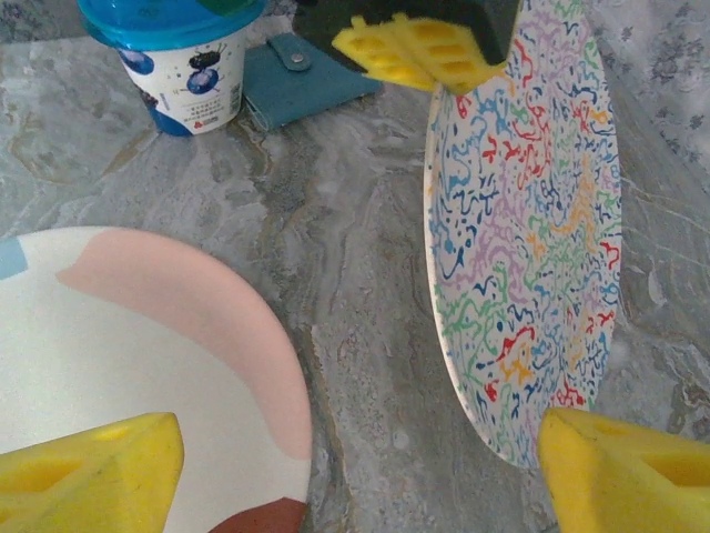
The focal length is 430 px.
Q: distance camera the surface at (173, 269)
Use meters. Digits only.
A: 0.267
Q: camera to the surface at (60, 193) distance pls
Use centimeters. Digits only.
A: 27.9
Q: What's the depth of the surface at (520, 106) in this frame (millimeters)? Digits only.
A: 196
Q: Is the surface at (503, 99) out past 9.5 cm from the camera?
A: Yes
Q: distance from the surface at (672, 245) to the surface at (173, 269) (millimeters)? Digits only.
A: 386
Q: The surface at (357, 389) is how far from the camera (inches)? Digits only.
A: 10.4
